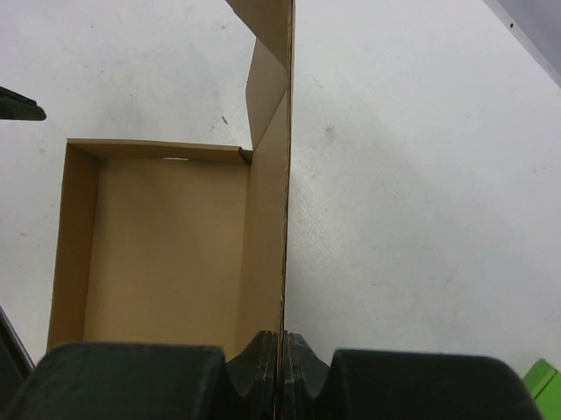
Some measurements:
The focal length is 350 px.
What's the spatial distance between point 329,210 and the tray seen at 166,245 (inches)?
Answer: About 7.5 inches.
In this image, is the tray seen at 166,245 over 30 inches away from the camera? Answer yes or no.
Answer: No.
Kindly provide the distance between point 173,208 and point 179,114. Use inches.
Answer: About 4.4 inches.
Find the distance between point 173,208 and the camera. Use inches.
Answer: About 15.7 inches.
I'm checking: point 463,249 further than 20 inches from the camera? Answer yes or no.
Answer: No.
Say the depth of point 29,129. Use inches.
Answer: About 16.2 inches.
